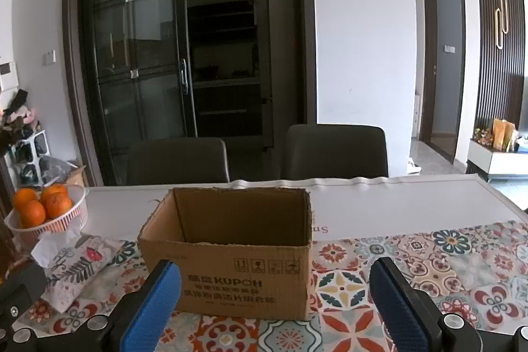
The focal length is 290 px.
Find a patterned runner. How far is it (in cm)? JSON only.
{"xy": [435, 284], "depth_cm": 44.4}
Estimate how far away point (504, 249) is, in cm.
49.1
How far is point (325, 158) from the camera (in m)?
1.016
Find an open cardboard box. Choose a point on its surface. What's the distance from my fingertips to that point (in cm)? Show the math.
Where the fingertips would meet: at (276, 264), depth ≈ 12.9 cm
Open cardboard box: at (229, 256), depth ≈ 35.4 cm
Forward = object depth − fingertip depth = 35.4 − 12.9 = 22.5 cm
Right of the fingertips ≈ -5.6 cm
Down from the fingertips ≈ 5.3 cm
Straight-line distance = √(forward² + right² + down²) = √(22.5² + (-5.6)² + 5.3²) = 23.8 cm
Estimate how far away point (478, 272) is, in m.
0.447
